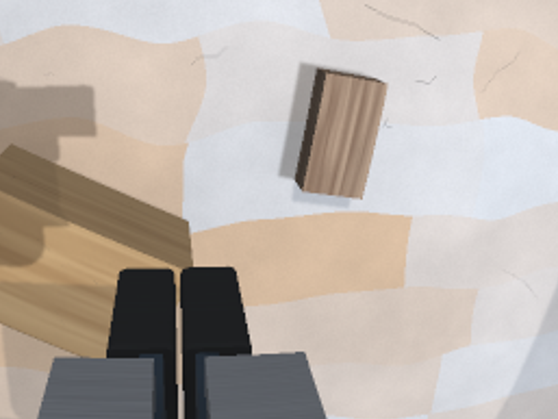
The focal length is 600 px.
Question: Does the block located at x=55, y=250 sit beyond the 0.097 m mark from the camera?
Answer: Yep.

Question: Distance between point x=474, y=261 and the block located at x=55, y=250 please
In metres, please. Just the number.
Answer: 0.163

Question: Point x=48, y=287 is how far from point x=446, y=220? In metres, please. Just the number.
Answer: 0.147

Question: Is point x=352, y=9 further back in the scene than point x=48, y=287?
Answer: Yep.

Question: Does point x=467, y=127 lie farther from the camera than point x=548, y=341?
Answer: Nope.

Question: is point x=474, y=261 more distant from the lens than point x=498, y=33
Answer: Yep.

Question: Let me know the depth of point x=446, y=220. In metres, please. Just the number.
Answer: 0.230

